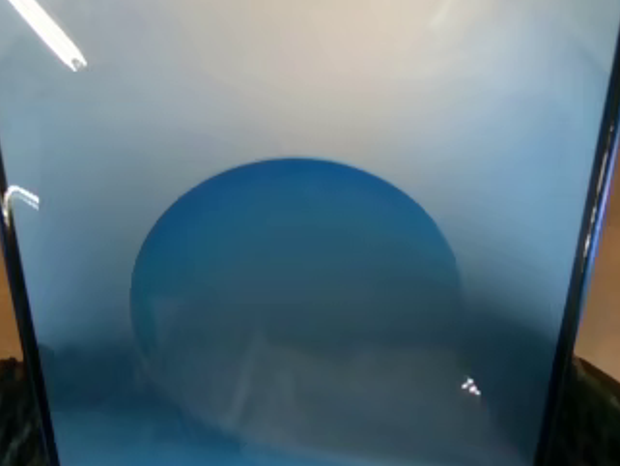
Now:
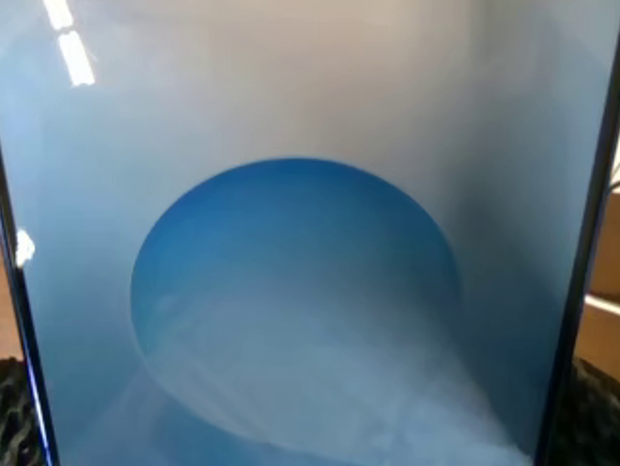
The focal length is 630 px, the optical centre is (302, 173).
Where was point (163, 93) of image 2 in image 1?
moved
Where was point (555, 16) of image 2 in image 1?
moved
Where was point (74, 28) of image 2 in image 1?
moved
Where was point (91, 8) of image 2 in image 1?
moved
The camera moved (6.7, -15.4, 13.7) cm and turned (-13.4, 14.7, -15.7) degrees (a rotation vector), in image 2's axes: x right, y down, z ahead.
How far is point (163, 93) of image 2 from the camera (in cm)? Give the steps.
Match in image 1: it moved, so can't triangulate
Estimated depth: about 7.1 cm
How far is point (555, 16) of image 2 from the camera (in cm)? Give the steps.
Match in image 1: it moved, so can't triangulate
Estimated depth: about 6.9 cm
